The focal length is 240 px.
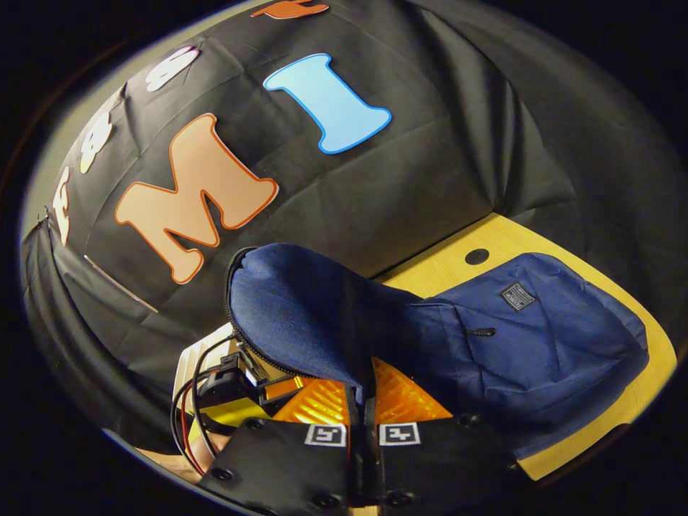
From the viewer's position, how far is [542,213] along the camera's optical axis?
1.344 ft

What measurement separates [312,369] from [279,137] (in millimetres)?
466

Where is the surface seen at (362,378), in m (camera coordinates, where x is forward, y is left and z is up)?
(0.095, -0.008, -0.065)

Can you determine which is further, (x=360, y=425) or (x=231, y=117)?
(x=231, y=117)

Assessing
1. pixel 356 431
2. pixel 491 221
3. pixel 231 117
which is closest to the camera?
pixel 356 431

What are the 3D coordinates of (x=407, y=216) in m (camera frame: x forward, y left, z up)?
(0.480, -0.138, 0.105)

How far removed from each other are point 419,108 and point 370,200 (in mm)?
262

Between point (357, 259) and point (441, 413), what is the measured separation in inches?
18.48

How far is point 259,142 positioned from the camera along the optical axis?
391mm

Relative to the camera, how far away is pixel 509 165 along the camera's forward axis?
15.85 inches

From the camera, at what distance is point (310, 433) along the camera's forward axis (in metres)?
0.06

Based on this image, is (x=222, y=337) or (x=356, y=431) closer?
(x=356, y=431)

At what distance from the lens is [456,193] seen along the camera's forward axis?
458 mm

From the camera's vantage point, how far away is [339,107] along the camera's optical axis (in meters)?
0.37

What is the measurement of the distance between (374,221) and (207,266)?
1.374ft

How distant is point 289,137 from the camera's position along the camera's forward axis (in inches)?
15.62

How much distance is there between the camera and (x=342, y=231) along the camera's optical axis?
493 millimetres
